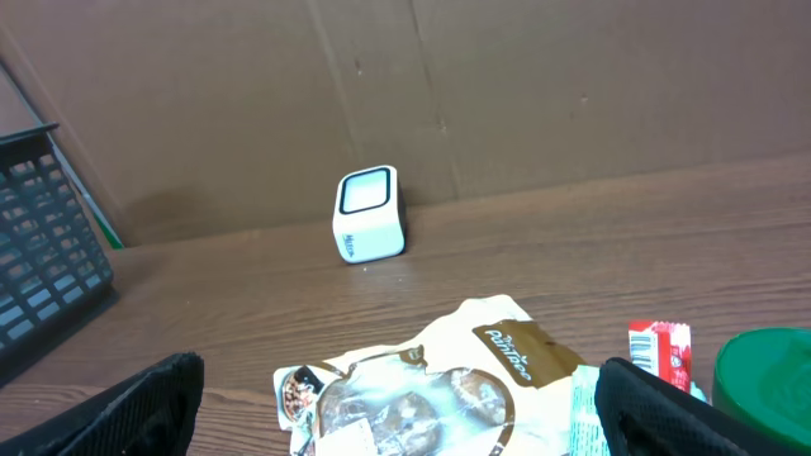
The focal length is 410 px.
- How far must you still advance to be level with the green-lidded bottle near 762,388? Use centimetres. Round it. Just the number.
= 5
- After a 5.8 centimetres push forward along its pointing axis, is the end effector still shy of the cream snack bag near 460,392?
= Yes
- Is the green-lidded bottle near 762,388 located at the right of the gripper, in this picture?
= Yes
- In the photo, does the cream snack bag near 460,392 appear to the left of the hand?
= No
